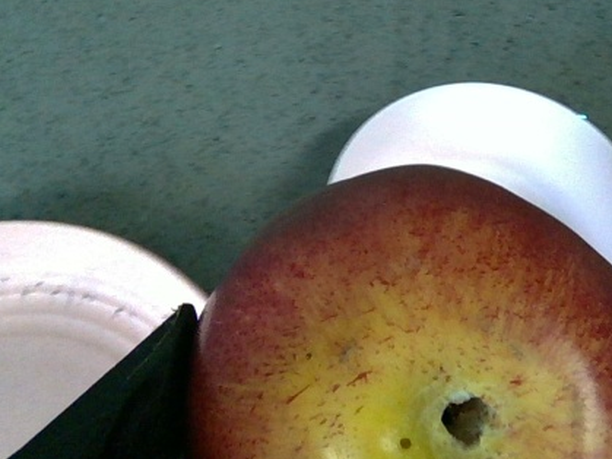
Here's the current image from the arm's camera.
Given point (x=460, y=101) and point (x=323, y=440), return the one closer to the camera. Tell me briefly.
Should be point (x=323, y=440).

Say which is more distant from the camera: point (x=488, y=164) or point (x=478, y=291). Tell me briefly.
My answer is point (x=488, y=164).

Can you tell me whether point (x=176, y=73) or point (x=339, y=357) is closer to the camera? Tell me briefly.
Closer: point (x=339, y=357)

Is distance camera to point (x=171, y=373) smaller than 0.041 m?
Nope.

